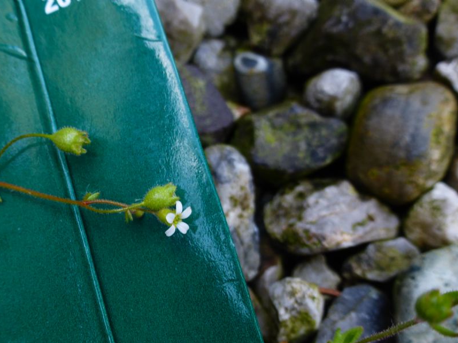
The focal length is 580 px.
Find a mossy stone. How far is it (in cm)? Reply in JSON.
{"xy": [402, 141], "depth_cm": 9.7}
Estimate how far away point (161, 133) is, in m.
0.080
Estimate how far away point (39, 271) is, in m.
0.078
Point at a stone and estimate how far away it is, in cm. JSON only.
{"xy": [237, 203], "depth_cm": 9.7}
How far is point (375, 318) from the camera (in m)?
0.093
